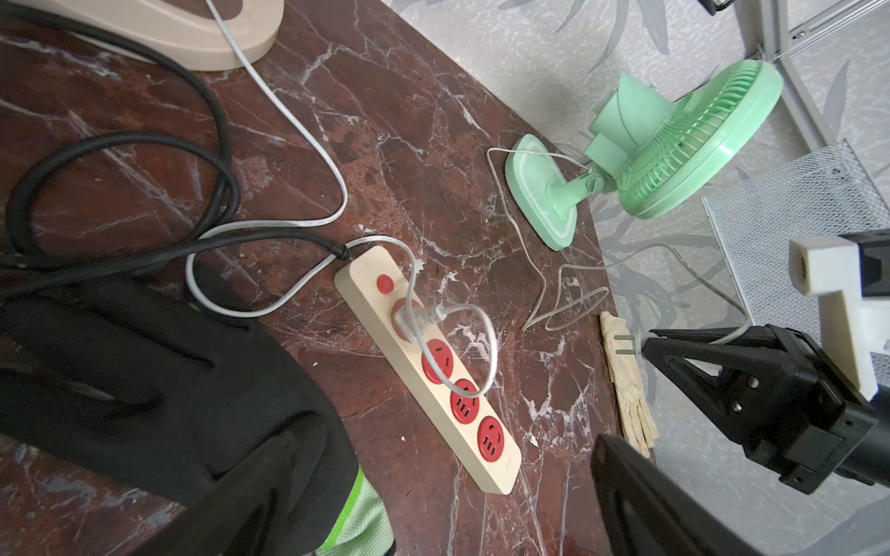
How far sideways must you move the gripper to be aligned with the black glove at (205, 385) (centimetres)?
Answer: 13.6 cm left
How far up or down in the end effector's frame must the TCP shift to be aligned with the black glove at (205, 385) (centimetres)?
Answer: 4.4 cm down
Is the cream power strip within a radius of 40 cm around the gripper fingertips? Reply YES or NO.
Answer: YES
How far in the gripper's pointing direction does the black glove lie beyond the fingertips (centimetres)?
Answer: 7.1 cm
